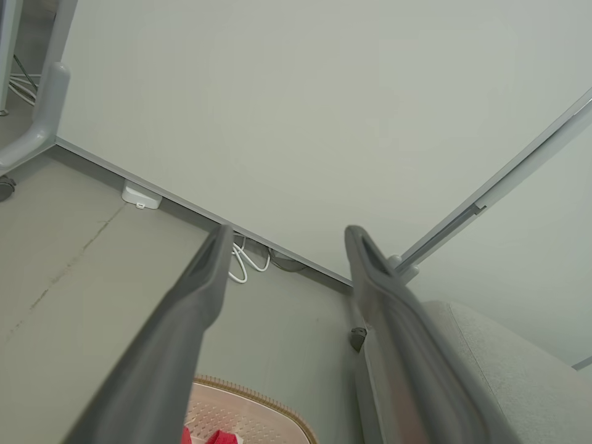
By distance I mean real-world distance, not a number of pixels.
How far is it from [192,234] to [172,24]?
48.6 centimetres

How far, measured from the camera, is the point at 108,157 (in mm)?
698

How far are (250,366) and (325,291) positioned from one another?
0.401 meters

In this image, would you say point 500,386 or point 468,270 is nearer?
point 500,386

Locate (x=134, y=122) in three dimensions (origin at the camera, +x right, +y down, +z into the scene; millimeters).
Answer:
(-352, -218, 651)

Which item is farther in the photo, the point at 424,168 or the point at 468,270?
the point at 468,270

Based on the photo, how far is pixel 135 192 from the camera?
75.8 centimetres

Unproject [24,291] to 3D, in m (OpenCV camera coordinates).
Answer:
(-0.452, 0.116, 0.493)

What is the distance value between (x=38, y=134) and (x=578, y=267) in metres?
1.533

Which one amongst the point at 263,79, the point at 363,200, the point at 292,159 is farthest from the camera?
the point at 363,200

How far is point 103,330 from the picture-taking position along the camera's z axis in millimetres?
526

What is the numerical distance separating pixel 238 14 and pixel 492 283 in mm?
1047

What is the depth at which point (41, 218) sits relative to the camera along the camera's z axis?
0.595 m

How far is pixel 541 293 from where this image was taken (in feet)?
3.308

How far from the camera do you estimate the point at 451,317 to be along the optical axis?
601mm

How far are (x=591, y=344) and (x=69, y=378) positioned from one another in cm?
178.5

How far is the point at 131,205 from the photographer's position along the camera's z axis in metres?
0.762

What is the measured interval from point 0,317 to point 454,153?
3.036 feet

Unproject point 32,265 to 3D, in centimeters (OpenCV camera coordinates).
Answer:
(-46.8, 7.8, 52.8)

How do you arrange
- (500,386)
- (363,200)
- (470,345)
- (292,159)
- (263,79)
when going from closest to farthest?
(500,386), (470,345), (263,79), (292,159), (363,200)

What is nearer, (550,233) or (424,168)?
(424,168)

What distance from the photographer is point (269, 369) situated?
2.186 feet

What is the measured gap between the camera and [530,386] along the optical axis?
501 mm
